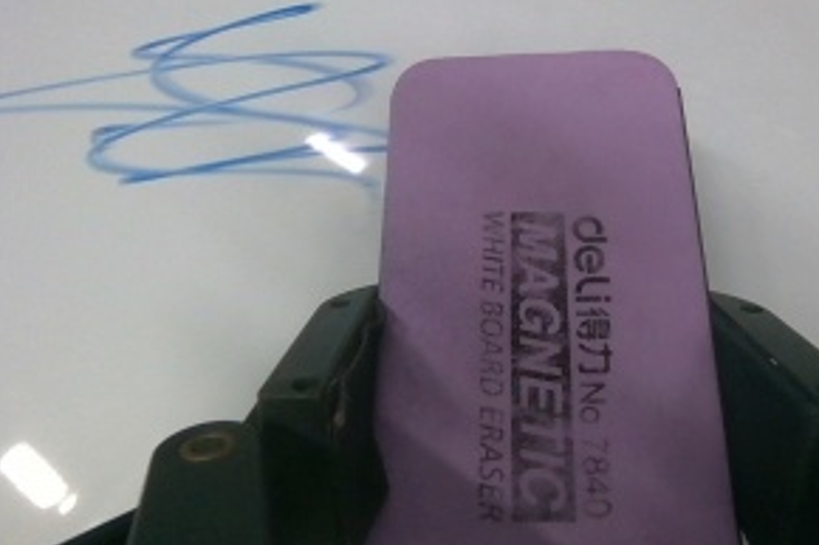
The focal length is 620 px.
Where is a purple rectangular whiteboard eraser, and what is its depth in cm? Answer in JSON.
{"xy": [554, 537], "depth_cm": 7.7}
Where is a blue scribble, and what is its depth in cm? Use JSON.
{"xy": [187, 108], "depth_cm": 14.3}
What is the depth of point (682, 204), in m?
0.091
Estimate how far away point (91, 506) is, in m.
0.113
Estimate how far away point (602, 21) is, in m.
0.148
